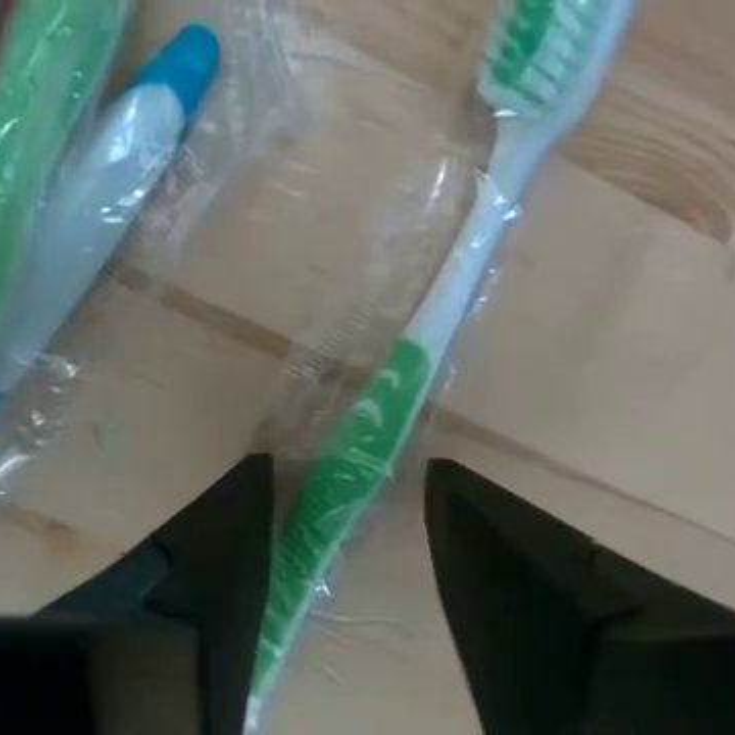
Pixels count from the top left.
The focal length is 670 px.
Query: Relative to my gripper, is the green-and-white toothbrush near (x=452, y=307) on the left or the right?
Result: right
